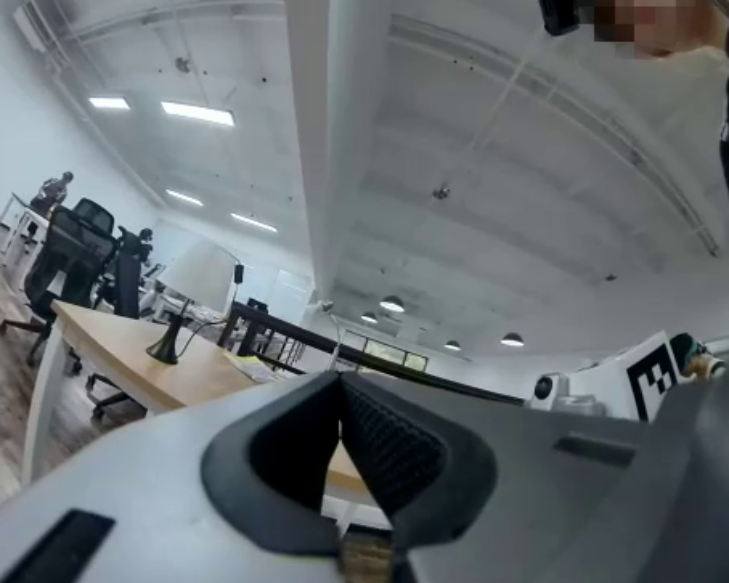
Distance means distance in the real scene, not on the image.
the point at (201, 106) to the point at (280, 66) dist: 4 feet
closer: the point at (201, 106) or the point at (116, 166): The point at (201, 106)
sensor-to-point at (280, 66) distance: 7 feet
